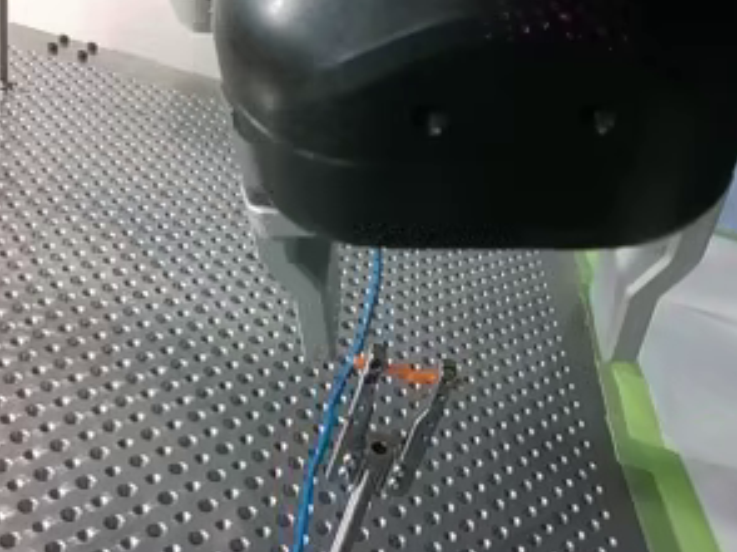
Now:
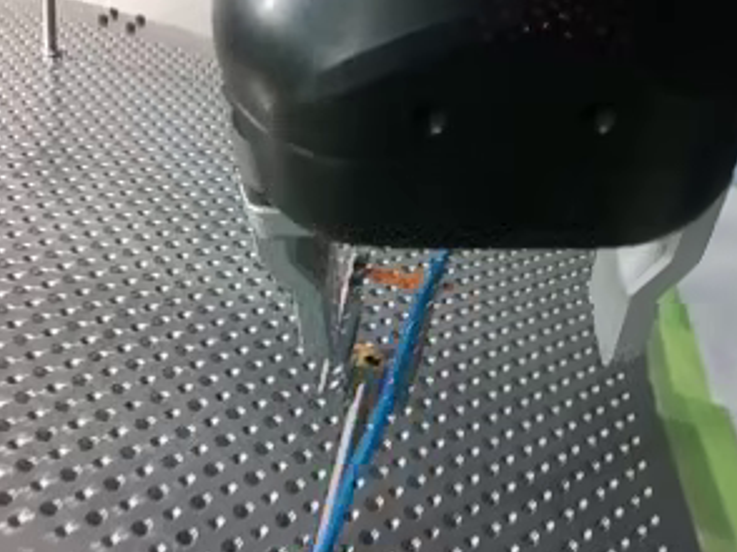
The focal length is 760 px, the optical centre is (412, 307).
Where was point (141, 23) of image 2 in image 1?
[93, 51]
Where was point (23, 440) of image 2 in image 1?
[3, 511]
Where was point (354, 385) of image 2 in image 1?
[357, 468]
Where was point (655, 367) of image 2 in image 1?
[611, 414]
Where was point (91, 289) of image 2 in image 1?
[60, 345]
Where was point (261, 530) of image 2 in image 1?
out of view
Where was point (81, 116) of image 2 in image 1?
[37, 154]
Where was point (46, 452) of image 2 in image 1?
[27, 524]
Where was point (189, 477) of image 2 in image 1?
[173, 545]
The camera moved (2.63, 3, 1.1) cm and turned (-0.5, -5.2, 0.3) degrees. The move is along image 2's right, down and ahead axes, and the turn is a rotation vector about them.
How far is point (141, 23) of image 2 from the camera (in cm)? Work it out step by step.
Match in image 1: (93, 51)
Lens distortion: small
With the camera's turn undone = (93, 51) rotated by (0.5, 5.2, -0.3) degrees = (169, 54)
Shift in y = 54 − 23 = 31 px
Pixels from centre = 54 − 307 = -253 px
Depth = (focal length × move down − pixels from centre × move ahead) ÷ shift = (760 × 3 − (-253) × 1.1) ÷ 31 = (2280 − (-278.3)) ÷ 31 = 2558.3 ÷ 31 = 82.5 cm
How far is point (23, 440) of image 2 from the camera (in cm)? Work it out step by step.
Match in image 1: (3, 511)
Lens distortion: small
With the camera's turn undone = (3, 511) rotated by (0.5, 5.2, -0.3) degrees = (90, 497)
Shift in x = 90 − 23 = 67 px
Pixels from centre = 90 − 412 = -322 px
Depth = (focal length × move right − pixels from centre × move ahead) ÷ shift = (760 × 2.63 − (-322) × 1.1) ÷ 67 = (1998.8 − (-354.2)) ÷ 67 = 2353 ÷ 67 = 35.1 cm
